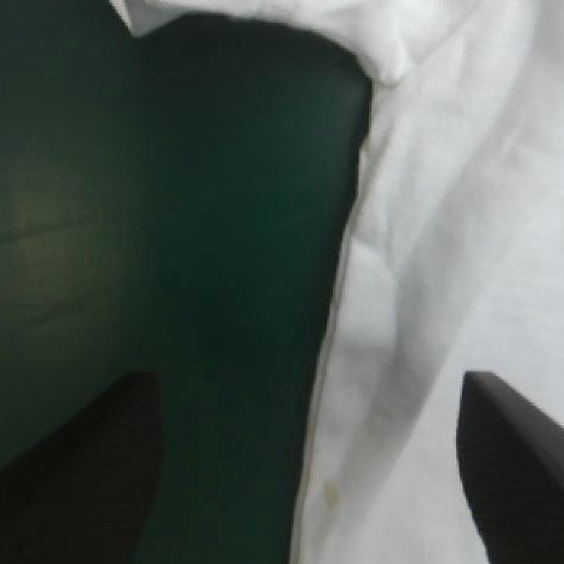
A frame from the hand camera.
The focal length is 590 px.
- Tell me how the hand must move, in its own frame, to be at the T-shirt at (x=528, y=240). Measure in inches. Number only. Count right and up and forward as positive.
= [2.0, 1.0, 1.3]
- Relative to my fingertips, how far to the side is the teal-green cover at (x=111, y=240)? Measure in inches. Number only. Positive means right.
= -1.9
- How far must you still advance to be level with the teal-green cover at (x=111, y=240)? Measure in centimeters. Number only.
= 3.4
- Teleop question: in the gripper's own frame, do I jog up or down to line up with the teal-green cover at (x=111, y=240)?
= up
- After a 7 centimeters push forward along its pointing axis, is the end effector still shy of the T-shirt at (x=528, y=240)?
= No.
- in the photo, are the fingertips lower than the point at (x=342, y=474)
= No.
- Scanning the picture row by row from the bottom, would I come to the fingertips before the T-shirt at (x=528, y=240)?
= Yes.
